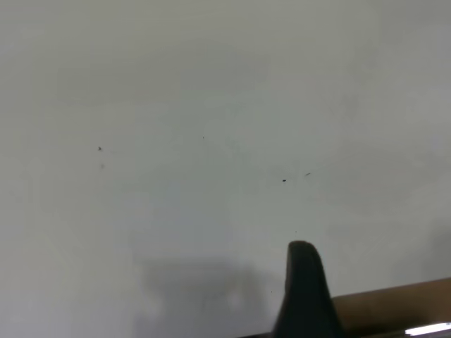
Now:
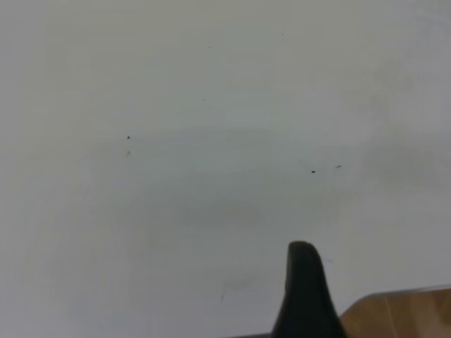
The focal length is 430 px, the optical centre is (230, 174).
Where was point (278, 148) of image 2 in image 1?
[250, 158]
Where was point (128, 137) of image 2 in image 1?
[99, 148]
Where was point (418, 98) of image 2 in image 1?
[387, 98]
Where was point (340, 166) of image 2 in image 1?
[308, 175]
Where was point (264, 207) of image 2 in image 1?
[237, 221]
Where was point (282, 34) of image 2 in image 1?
[252, 23]
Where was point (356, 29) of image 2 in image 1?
[330, 15]
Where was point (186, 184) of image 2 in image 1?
[162, 201]
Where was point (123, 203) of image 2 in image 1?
[102, 223]
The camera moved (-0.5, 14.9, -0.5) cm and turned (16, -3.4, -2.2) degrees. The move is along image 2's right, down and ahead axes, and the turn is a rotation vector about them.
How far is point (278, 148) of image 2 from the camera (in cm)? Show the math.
Same point in image 1: (250, 158)
Lens distortion: small
Corrected for the turn = (250, 158) rotated by (-16, 3.4, 2.2) degrees = (275, 282)
Disparity in y = 282 - 148 = 134 px
Pixels from centre = 282 - 174 = 108 px
Depth = (focal length * move down - pixels from centre * move ahead) / disparity = (430 * 14.9 - 108 * (-0.5)) / 134 = (6407 - (-54)) / 134 = 6461 / 134 = 48.2 cm
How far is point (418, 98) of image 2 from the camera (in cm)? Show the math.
Same point in image 1: (387, 98)
Lens distortion: small
Corrected for the turn = (387, 98) rotated by (-16, 3.4, 2.2) degrees = (416, 225)
Disparity in y = 225 - 98 = 127 px
Pixels from centre = 225 - 174 = 51 px
Depth = (focal length * move down - pixels from centre * move ahead) / disparity = (430 * 14.9 - 51 * (-0.5)) / 127 = (6407 - (-25.5)) / 127 = 6432.5 / 127 = 50.6 cm
